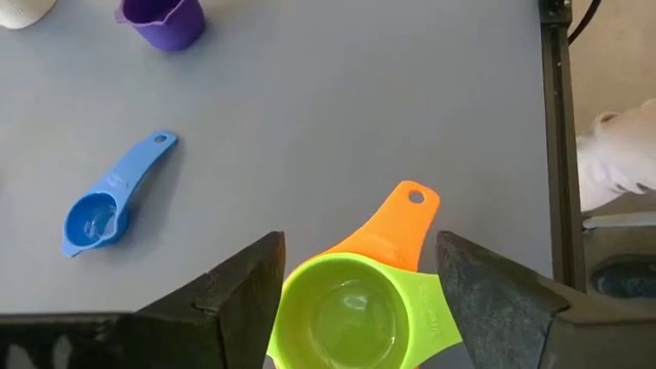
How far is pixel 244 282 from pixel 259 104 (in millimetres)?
262

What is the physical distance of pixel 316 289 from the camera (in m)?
0.20

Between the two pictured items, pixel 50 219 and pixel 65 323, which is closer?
pixel 65 323

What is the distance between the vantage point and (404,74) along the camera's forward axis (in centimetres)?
28.7

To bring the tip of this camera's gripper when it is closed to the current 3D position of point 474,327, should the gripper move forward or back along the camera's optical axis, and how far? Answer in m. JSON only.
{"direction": "back", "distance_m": 0.026}

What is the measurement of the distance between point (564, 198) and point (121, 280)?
13.65 inches

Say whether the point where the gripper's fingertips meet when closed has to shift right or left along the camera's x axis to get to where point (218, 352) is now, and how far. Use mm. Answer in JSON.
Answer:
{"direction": "left", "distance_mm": 30}

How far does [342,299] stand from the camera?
210 mm

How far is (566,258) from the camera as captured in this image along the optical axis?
21.2 centimetres

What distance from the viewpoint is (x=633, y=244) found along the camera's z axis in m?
0.90

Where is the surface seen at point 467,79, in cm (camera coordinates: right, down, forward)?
(11.3, -8.9, 27.2)

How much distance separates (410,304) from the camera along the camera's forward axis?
171 mm

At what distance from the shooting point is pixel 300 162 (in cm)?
27.9

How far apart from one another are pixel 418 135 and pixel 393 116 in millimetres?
28

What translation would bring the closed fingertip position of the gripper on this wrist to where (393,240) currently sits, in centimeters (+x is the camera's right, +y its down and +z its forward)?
(2.5, 1.1, 7.9)

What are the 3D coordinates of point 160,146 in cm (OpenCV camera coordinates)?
(-15.8, -3.8, 30.5)

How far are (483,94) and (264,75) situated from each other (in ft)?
0.64

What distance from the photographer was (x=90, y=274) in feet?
0.93

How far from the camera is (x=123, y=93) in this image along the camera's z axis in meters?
0.35

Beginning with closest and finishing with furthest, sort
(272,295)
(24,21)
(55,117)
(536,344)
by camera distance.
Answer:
(536,344), (272,295), (55,117), (24,21)

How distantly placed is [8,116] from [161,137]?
217mm

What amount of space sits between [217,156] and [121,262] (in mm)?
122

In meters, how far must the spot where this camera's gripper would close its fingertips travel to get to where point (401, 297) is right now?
0.08

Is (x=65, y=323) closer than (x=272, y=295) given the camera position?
Yes

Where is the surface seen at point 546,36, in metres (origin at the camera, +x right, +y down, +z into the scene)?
(0.178, -0.125, 0.270)

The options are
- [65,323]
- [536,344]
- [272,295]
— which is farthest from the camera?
[272,295]

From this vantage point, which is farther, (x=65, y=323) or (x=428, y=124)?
(x=428, y=124)
